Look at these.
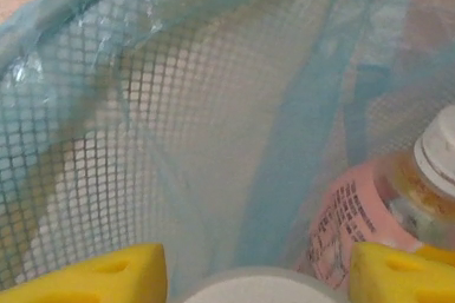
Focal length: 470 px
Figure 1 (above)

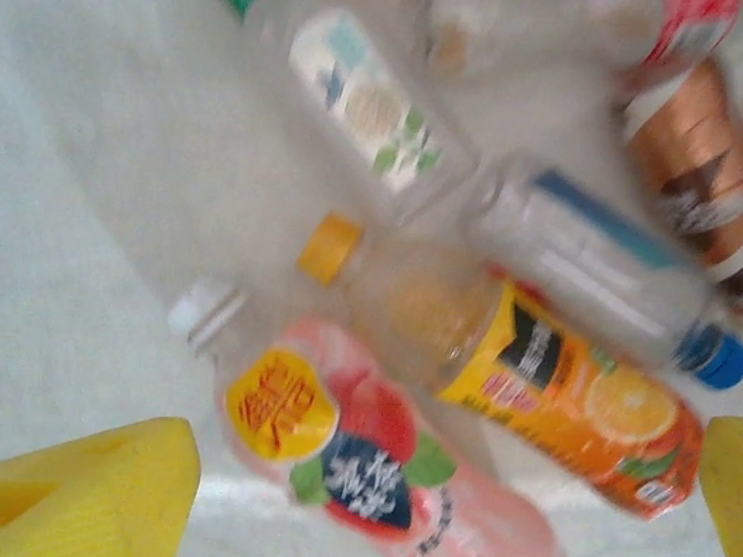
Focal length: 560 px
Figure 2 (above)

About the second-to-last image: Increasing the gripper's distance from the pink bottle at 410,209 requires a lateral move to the left.
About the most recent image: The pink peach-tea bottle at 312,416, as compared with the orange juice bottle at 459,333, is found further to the left in the image.
